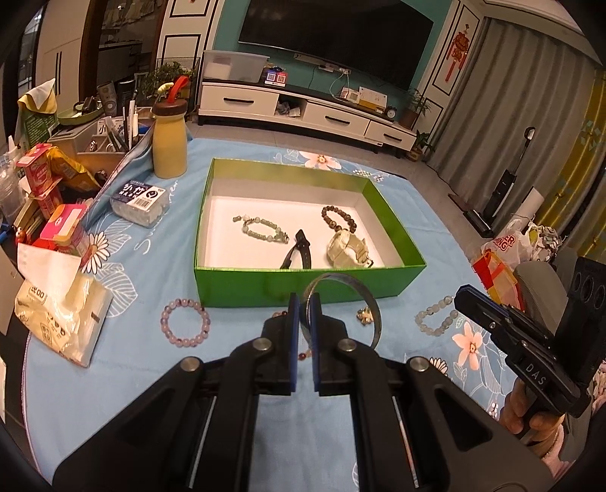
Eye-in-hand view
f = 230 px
- depth from camera for the black strap located at <299, 251>
- Approx. 32.7 centimeters.
- depth of the spot at pixel <194, 124> relative to the wipes pack located at <138, 202>, how much more
- Approx. 130.3 centimeters.
- Compare the depth of the yellow bottle located at <169, 148> and the spot at pixel <230, 152>; which is closer to the camera?
- The yellow bottle located at <169, 148>.
- What depth would a depth sensor at the camera report for the spot at pixel <138, 288>?
- Approx. 21.8 centimeters.
- Using depth, how far is the yellow bottle located at <169, 148> from the spot at pixel <203, 180>?
- Approx. 8.9 centimeters.
